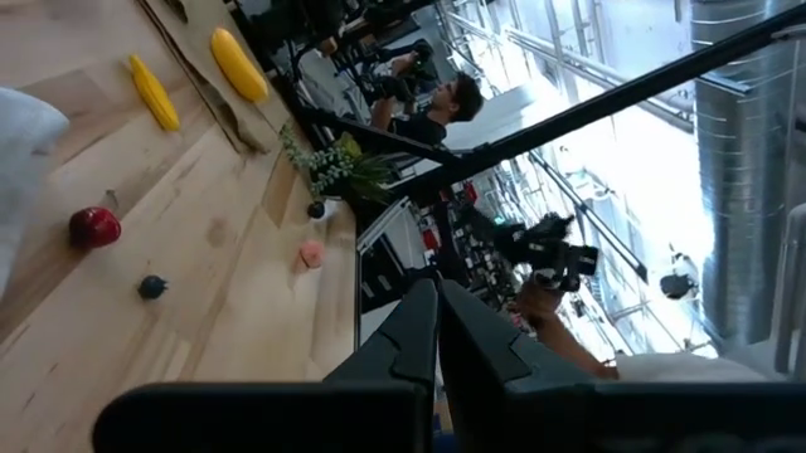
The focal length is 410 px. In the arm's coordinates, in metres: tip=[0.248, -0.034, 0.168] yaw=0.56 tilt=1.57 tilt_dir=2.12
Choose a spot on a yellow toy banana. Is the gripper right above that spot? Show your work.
Yellow toy banana: pixel (149, 87)
Going straight down, the gripper lands: below the image
Gap right in the image ≈ -0.141 m
Gap up in the image ≈ 0.259 m
Image right, in the arm's axes = (cos(yaw), sin(yaw)) = (cos(0.56), sin(0.56)) = (0.847, 0.531)
Image up, in the arm's axes = (-sin(yaw), cos(yaw)) = (-0.531, 0.847)
Move = gap right * image right + gap up * image up = -0.141 * (0.847, 0.531) + 0.259 * (-0.531, 0.847) = (-0.257, 0.145) m
New position = tip + move = (0.248, -0.034) + (-0.257, 0.145) = (-0.009, 0.111) m
Length of the move = sqrt((-0.257)^2 + 0.145^2) = 0.295 m
Lined up (within 0.02 m)? 0.295 >= 0.02, so no
